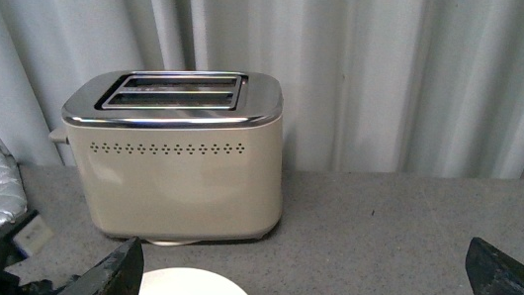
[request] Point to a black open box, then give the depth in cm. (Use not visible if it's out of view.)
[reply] not visible
